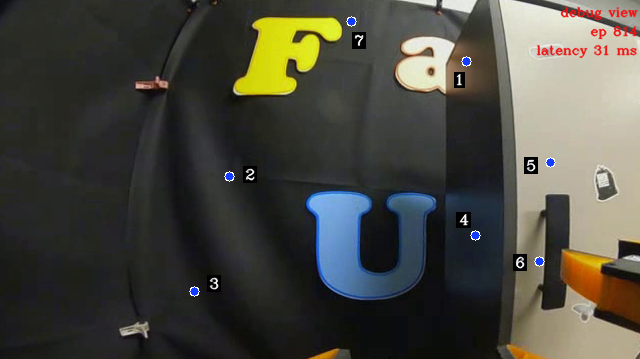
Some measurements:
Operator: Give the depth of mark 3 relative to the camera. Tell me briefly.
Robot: Somewhere near 79.3cm.
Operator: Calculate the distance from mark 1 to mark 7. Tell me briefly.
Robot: My estimate is 56.8cm.
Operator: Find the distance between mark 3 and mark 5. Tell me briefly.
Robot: It's about 87.4cm.
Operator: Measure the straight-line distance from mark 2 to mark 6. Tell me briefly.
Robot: My estimate is 74.2cm.
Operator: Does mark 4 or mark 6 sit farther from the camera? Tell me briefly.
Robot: Mark 4 lies farther out.
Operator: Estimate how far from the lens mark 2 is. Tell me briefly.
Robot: Roughly 83.9cm from the viewpoint.
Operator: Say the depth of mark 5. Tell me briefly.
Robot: 31.7cm.
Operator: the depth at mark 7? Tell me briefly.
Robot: Roughly 94.6cm.
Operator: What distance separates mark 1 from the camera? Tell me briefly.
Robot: Around 52.4cm.
